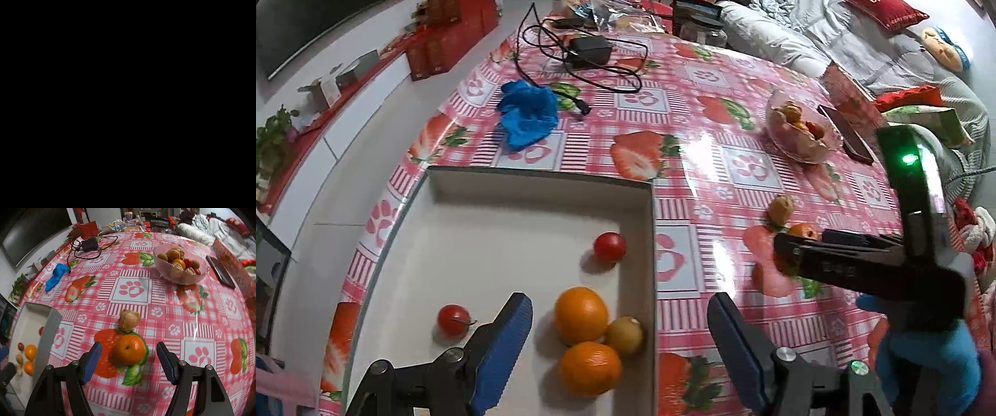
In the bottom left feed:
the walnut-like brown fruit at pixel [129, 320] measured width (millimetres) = 28
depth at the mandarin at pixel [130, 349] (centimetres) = 10.5
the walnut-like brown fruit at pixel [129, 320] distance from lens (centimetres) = 12.9
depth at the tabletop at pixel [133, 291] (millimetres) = 180
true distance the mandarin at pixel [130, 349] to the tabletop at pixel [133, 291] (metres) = 0.113
